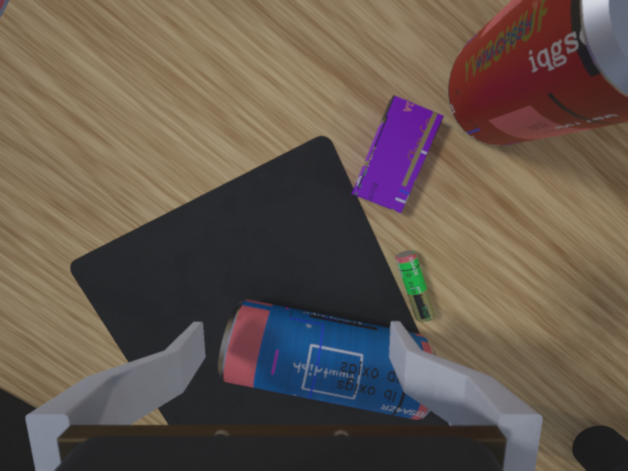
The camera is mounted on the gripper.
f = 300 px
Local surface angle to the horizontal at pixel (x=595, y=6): 45°
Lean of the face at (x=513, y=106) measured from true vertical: 0°
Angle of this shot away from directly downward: 10°
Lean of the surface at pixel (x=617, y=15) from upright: 90°
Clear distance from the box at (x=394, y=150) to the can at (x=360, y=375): 78 mm
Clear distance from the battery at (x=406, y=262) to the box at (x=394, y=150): 29 mm
